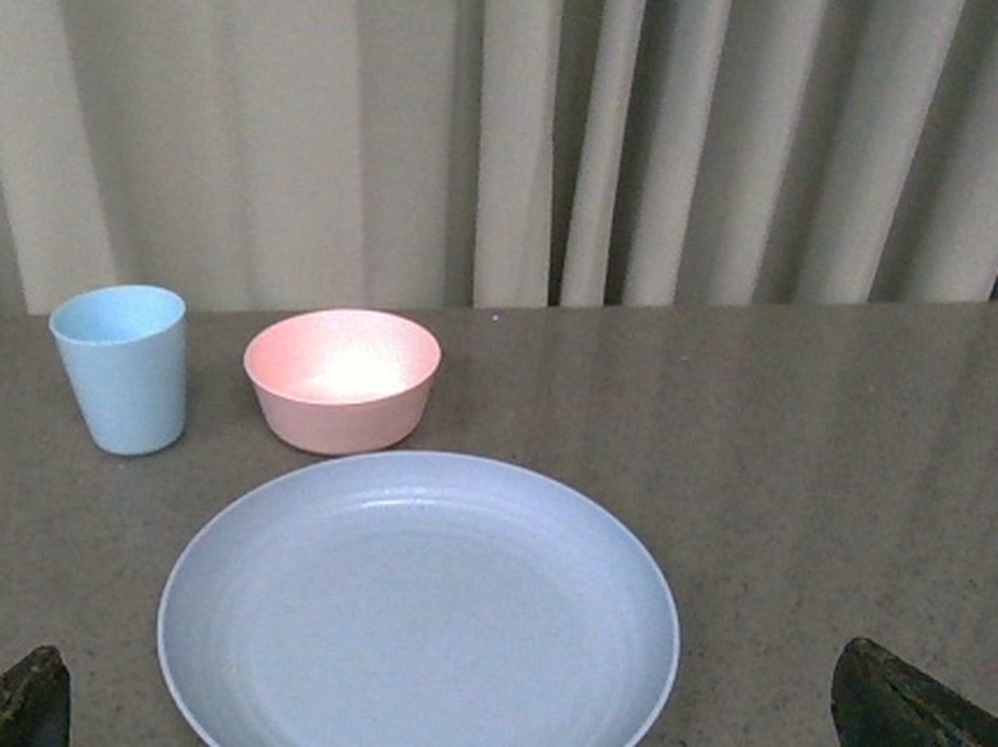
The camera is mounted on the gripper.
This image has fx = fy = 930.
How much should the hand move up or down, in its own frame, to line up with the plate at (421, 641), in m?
down: 0.205
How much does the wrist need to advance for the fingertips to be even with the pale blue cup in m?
0.392
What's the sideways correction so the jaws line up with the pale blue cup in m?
left: 0.143
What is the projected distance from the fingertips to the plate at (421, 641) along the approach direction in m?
0.239
